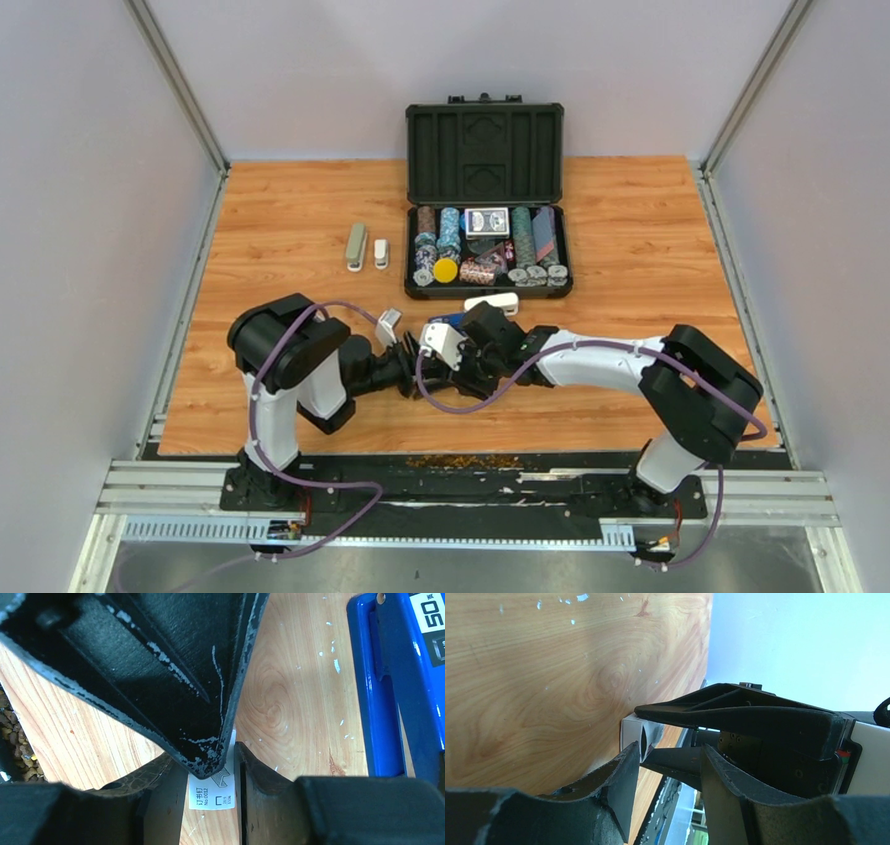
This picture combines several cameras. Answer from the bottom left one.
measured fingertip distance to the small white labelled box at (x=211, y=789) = 3 centimeters
